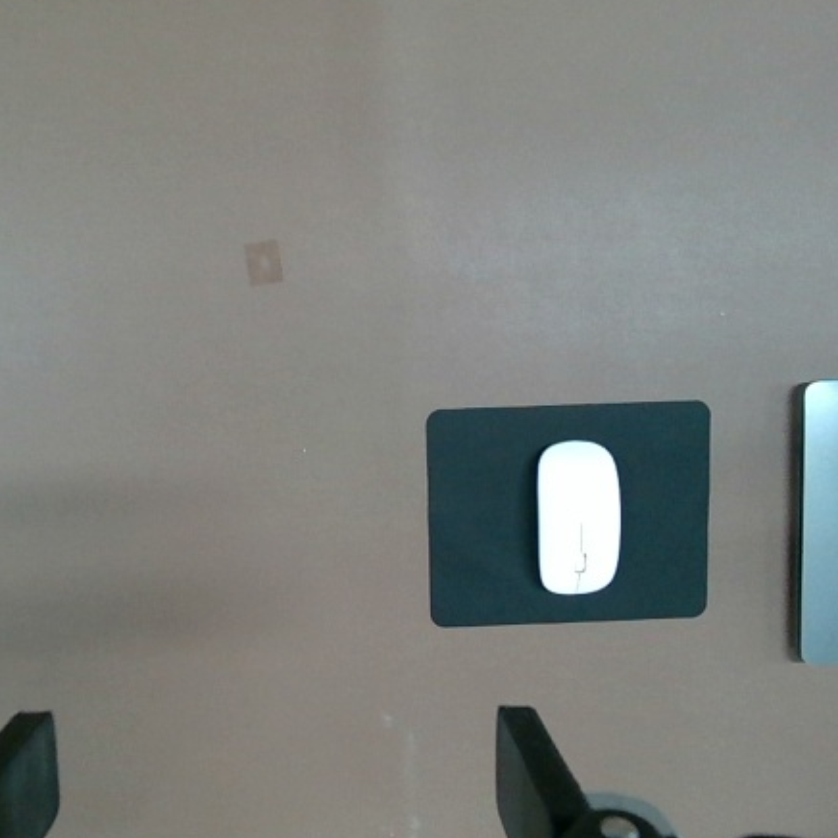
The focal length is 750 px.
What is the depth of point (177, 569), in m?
0.549
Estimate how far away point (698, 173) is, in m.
0.521
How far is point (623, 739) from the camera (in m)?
0.564
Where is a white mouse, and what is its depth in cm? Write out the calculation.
Pixel: (579, 481)
Edge pixels: (579, 441), (579, 592)
Size in pixels = 592 - 441 = 151 px
Real size ≈ 11.0 cm
Distance from the camera = focal length × real size / size in pixels = 750 × 11.0 / 151 = 54.6 cm
